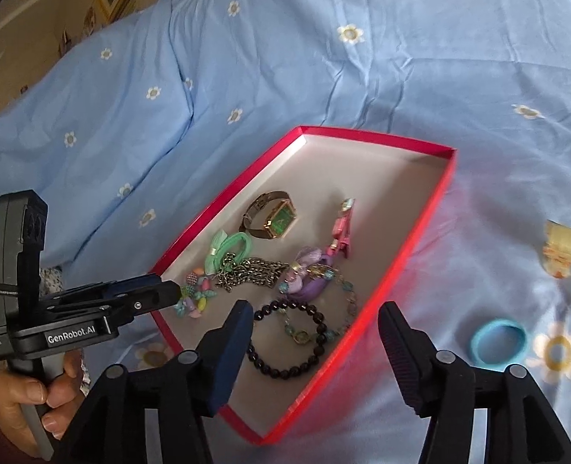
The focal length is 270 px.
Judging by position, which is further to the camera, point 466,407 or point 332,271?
point 332,271

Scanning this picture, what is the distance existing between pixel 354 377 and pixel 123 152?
0.755m

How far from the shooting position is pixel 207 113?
0.678 m

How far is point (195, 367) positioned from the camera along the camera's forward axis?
0.238ft

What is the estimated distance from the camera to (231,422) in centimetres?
12.9

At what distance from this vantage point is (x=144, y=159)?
0.646 m

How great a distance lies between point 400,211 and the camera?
0.217m

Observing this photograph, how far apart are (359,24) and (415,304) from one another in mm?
474

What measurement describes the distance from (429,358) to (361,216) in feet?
0.574

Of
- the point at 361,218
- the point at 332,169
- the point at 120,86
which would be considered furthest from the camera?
the point at 120,86

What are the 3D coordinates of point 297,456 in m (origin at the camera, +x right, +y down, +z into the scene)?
(0.003, 0.133, 0.116)

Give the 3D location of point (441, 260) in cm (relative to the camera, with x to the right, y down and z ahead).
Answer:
(11.5, 2.1, 17.1)

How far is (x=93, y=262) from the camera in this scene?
46.5cm

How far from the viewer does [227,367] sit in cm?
8.1

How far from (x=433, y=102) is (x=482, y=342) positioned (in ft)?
1.073

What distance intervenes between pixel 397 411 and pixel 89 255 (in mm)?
651

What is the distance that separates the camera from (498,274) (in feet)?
0.460

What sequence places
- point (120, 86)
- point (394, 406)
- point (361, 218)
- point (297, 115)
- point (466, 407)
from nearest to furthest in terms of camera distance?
point (466, 407) → point (394, 406) → point (361, 218) → point (297, 115) → point (120, 86)

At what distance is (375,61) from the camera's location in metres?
0.374

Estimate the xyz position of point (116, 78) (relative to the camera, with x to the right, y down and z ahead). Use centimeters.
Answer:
(-56.2, -49.0, 62.3)

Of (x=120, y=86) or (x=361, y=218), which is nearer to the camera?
(x=361, y=218)

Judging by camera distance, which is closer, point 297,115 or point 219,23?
point 297,115

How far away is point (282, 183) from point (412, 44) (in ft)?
1.115
